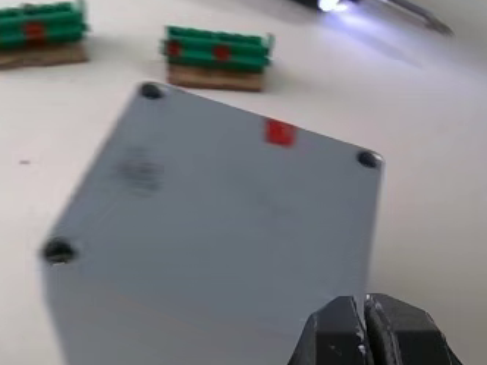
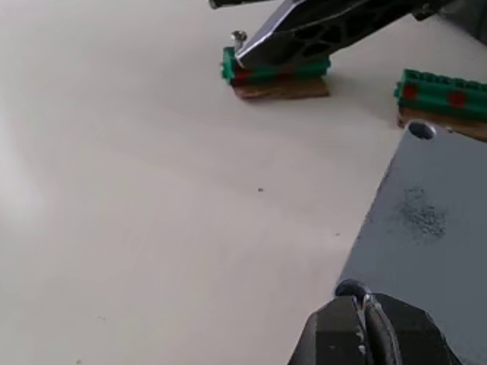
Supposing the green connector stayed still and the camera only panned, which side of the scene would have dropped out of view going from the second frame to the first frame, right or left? Left.
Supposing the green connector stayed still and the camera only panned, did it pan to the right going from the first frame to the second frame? No.
